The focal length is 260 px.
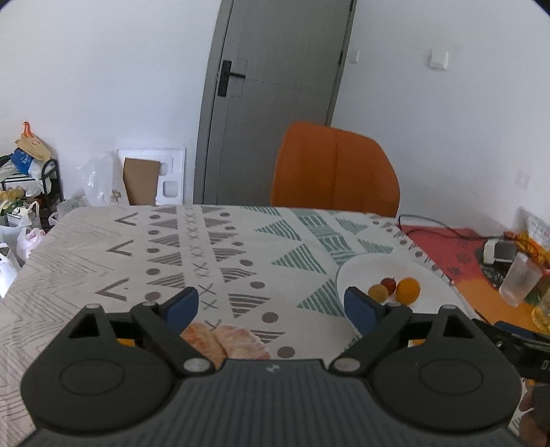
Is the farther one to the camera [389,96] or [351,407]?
[389,96]

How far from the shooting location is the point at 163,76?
1225 millimetres

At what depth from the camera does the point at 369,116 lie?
1.290 metres

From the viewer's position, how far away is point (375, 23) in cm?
109.0

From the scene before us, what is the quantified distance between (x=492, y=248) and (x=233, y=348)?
0.679 m

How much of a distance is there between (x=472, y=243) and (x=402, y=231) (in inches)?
13.00

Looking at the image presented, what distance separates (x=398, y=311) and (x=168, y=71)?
1.636 meters

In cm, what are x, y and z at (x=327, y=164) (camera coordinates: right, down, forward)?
(17.4, -20.8, 78.6)

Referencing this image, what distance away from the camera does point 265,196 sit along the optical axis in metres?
1.823

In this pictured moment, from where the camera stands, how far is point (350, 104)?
1.447 metres

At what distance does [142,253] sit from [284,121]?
4.914 feet

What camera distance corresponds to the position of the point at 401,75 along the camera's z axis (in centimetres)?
100.7

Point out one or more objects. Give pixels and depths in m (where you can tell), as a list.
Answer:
- orange chair (334, 168): 0.808 m
- brownish-yellow fruit (377, 292)
- patterned cloth (213, 261): 0.336 m
- cable (454, 232)
- white plate (365, 272): 0.342 m
- clear plastic cup (518, 282)

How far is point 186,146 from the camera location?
1498 millimetres

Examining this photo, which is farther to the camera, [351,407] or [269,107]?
[269,107]

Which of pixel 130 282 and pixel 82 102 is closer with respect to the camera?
pixel 130 282

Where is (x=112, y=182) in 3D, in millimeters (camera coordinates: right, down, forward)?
(-932, -280, 1257)

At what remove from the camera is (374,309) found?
0.340 ft
